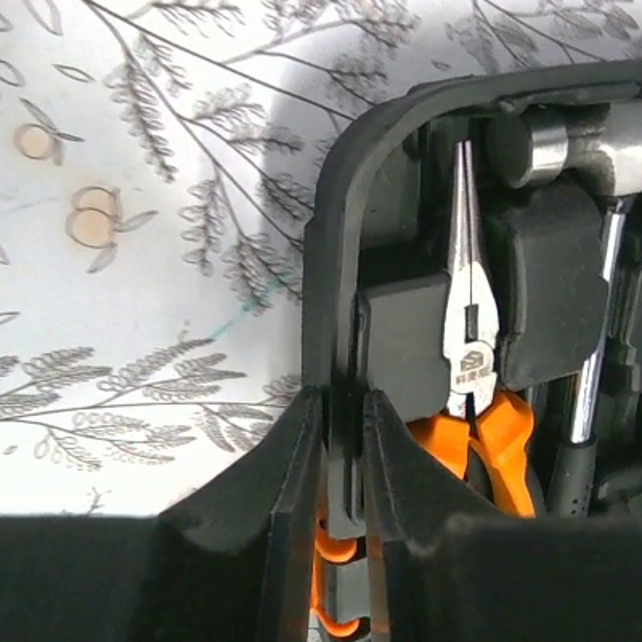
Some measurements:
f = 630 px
- Compared with the orange-handled pliers located at x=485, y=418, which side edge of the frame is the hammer located at x=613, y=143 closer to, right or left?
- right
- Which is horizontally closer to the image's right edge, the orange-handled pliers located at x=485, y=418 or the hammer located at x=613, y=143?
- the hammer
